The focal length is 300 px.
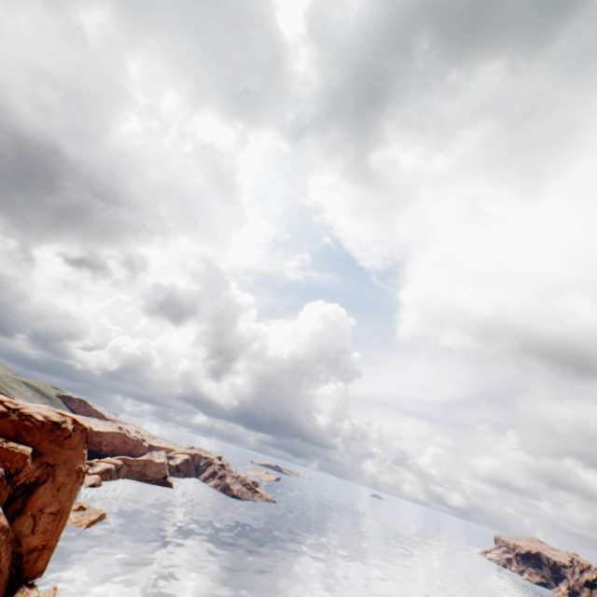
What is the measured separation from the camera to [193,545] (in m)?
65.9

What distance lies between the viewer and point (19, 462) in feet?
125

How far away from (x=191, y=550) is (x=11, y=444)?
44300 millimetres

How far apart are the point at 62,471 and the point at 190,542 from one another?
3794 centimetres

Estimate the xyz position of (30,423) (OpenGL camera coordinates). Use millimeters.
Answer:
(-38127, -17704, -42438)

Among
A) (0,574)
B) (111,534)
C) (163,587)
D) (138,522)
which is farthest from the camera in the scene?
(138,522)

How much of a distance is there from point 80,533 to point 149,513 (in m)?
23.1

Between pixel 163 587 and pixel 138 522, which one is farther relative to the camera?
pixel 138 522

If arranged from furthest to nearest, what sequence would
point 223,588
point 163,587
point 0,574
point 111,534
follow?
point 111,534 → point 223,588 → point 163,587 → point 0,574

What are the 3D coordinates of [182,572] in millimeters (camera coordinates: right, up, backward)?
(-20766, -48955, -53375)

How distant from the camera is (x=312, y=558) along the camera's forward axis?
7969cm

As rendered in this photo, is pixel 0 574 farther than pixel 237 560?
No

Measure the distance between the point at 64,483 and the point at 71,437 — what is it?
6415mm

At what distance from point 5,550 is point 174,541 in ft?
132

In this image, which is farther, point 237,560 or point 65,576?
point 237,560

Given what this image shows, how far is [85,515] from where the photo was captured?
61.8 meters

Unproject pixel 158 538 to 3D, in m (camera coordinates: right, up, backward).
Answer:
(-30.01, -51.35, -63.81)

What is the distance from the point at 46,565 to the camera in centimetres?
4212

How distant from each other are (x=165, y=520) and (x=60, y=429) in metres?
47.0

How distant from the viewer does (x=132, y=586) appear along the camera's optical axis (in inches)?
1780

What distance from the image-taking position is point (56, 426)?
4475cm

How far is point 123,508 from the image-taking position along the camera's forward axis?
74562mm

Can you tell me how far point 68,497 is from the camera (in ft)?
147
